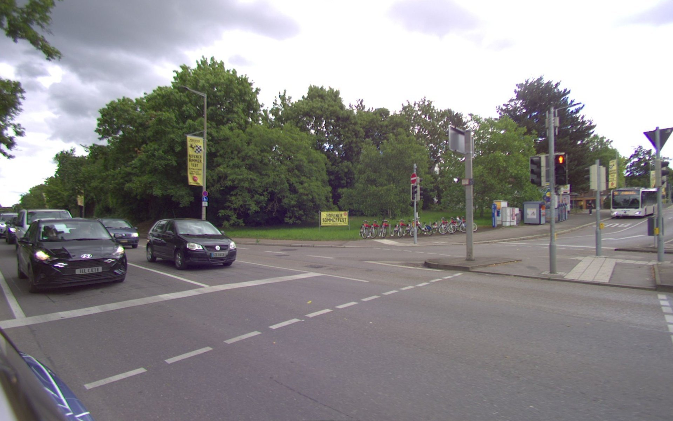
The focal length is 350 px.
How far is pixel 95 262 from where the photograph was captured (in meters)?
7.26

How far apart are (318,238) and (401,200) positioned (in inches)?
316

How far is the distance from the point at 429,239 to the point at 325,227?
11438mm

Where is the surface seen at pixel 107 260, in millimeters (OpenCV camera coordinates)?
(-4630, 1038, 7234)

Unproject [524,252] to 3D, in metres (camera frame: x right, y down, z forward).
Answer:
(7.78, 1.69, 14.06)

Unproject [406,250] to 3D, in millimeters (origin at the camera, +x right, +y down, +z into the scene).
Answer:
(3327, 1790, 15557)

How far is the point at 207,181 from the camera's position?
29694 millimetres

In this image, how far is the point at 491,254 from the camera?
1360 cm

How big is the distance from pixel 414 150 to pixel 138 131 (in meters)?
27.1

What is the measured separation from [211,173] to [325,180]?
1103cm

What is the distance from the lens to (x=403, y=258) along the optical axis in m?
12.9

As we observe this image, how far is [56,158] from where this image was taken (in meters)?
54.8

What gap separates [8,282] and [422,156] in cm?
2454

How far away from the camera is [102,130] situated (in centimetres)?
3573

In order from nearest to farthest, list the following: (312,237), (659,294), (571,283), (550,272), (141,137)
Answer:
(659,294) → (571,283) → (550,272) → (312,237) → (141,137)

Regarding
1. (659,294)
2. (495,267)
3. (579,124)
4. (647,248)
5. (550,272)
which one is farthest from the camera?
(579,124)

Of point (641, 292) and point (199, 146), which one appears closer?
point (641, 292)

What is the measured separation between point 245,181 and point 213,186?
386cm

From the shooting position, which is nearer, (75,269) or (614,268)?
(75,269)

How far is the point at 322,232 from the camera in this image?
23.7 m

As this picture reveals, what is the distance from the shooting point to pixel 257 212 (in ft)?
112

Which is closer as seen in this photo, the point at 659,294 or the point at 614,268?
the point at 659,294

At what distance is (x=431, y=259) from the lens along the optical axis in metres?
12.7
